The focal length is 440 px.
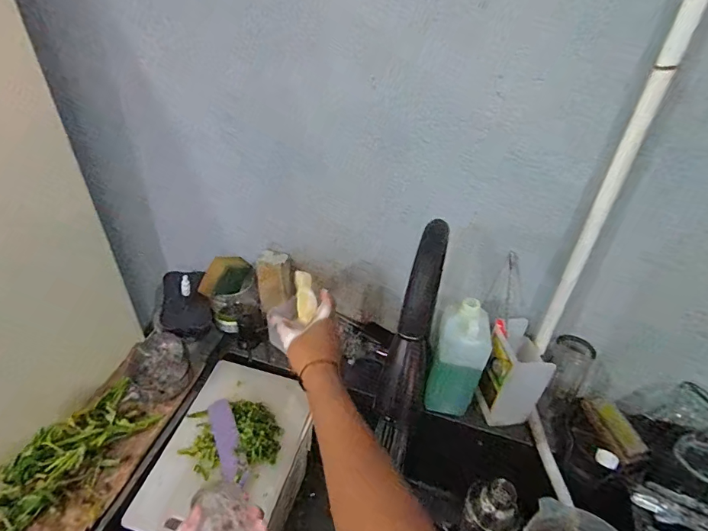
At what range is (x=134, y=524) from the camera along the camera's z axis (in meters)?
0.60

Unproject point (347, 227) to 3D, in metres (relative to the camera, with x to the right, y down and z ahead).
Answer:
(-0.012, -0.065, 0.748)

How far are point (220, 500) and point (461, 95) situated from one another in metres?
0.57

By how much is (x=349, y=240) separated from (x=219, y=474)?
16.61 inches

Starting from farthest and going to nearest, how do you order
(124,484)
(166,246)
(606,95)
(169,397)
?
(166,246) > (169,397) > (124,484) > (606,95)

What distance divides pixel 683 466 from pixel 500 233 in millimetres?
423

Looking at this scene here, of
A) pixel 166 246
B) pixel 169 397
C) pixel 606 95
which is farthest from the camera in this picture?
pixel 166 246

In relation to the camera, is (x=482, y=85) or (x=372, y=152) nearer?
(x=482, y=85)

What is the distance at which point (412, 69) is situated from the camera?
579mm

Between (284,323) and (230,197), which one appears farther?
(230,197)

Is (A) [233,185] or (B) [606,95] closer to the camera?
(B) [606,95]

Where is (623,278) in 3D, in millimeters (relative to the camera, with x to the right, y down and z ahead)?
(415, 20, 693)

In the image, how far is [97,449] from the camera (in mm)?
650

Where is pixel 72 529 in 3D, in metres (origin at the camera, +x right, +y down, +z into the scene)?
(-0.385, 0.360, 0.578)

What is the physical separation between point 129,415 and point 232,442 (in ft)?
0.60

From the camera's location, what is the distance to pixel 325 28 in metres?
0.59

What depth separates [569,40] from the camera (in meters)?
0.51

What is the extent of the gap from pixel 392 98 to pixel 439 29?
10.1 centimetres

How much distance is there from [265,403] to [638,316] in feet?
2.07

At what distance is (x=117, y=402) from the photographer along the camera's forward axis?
0.74 meters

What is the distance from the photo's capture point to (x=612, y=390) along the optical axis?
2.517 feet

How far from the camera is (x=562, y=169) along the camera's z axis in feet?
1.96

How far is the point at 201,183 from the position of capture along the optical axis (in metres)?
0.81
